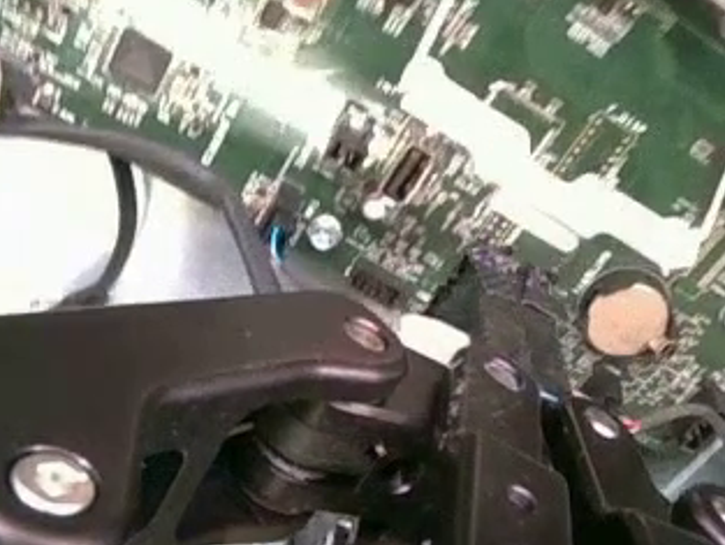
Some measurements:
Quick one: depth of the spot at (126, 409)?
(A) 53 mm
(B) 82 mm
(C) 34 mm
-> B
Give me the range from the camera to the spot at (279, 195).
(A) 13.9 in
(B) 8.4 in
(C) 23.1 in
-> B
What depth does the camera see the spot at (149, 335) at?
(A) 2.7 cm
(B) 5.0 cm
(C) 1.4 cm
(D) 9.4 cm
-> D
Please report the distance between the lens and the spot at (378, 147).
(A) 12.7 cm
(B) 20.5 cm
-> B
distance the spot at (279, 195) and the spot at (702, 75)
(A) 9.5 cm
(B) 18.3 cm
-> A
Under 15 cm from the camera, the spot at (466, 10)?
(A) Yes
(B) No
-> B
